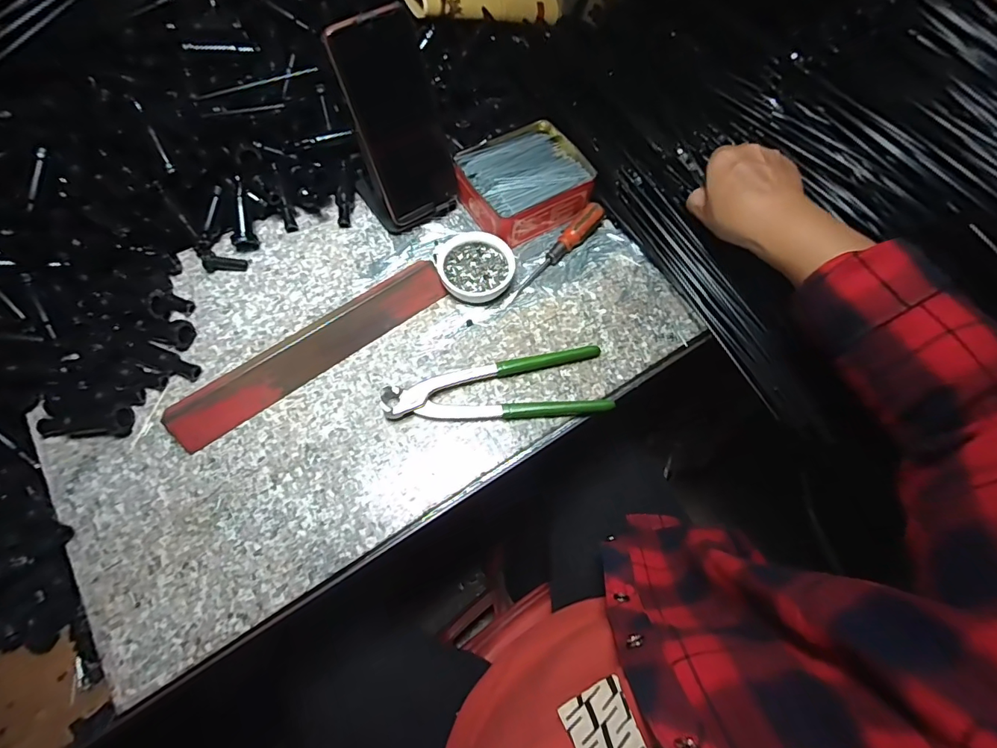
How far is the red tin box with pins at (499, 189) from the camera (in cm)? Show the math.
Edge pixels: (465, 209), (586, 158)
Actual span across the view ≈ 13.8 cm
Span in pixels = √((586 − 465)² + (209 − 158)²) = 131 px
Focal length ≈ 480 px
Distance = focal length × actual span ÷ span in pixels = 480 × 13.8 ÷ 131 = 50.6 cm
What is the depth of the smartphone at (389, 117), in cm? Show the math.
Edge pixels: (362, 12), (423, 223)
Actual span across the view ≈ 19.9 cm
Span in pixels = √((423 − 362)² + (223 − 12)²) = 220 px
Distance = focal length × actual span ÷ span in pixels = 480 × 19.9 ÷ 220 = 43.4 cm
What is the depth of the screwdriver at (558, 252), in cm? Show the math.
Edge pixels: (601, 207), (507, 306)
Actual span across the view ≈ 13.8 cm
Span in pixels = √((601 − 507)² + (306 − 207)²) = 137 px
Distance = focal length × actual span ÷ span in pixels = 480 × 13.8 ÷ 137 = 48.4 cm
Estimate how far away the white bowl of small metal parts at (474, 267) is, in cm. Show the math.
Edge pixels: (434, 264), (516, 264)
Actual span across the view ≈ 8.1 cm
Span in pixels = 516 − 434 = 82 px
Distance = focal length × actual span ÷ span in pixels = 480 × 8.1 ÷ 82 = 47.4 cm
